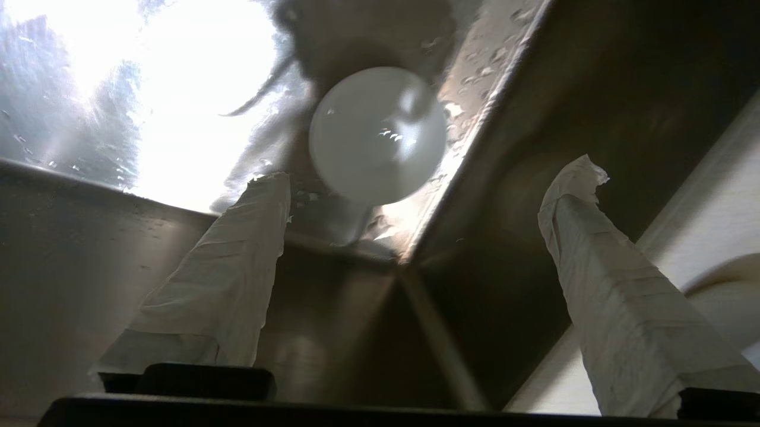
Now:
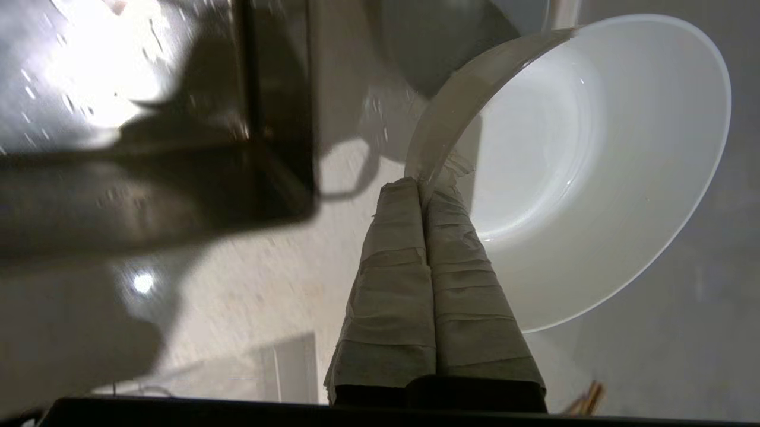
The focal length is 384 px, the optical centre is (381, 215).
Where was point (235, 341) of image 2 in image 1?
out of view
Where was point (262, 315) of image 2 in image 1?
out of view
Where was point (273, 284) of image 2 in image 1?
out of view
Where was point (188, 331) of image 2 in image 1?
out of view
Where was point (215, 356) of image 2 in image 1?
out of view
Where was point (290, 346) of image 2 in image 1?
out of view
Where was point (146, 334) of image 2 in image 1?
out of view
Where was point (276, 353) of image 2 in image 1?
out of view
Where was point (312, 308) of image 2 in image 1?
out of view
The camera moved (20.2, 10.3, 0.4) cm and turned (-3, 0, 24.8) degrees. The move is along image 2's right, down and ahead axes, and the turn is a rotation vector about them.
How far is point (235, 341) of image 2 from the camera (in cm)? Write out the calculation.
Same point in image 1: out of view, so can't triangulate
Estimated depth: about 29.4 cm
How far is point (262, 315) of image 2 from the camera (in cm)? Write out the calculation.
Same point in image 1: out of view, so can't triangulate
Estimated depth: about 29.7 cm
